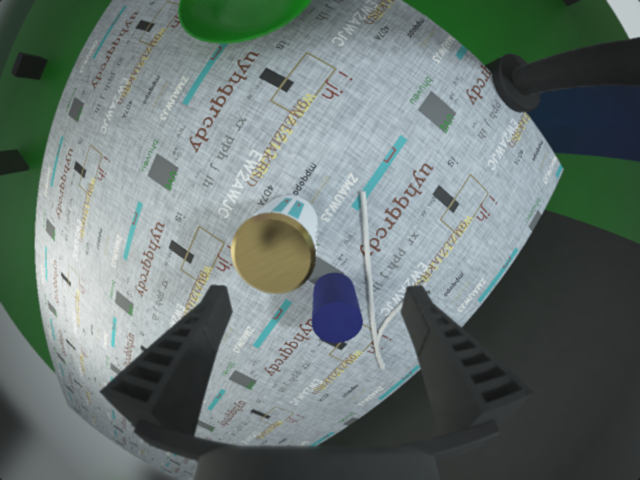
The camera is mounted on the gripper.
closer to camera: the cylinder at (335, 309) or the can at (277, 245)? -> the can
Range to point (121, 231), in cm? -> 29.9 centimeters
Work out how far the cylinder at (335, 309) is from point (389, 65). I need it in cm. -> 29.0 centimeters
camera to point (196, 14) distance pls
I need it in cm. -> 19.2 centimeters
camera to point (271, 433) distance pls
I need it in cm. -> 43.6 centimeters
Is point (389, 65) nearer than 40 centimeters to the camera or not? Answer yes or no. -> yes
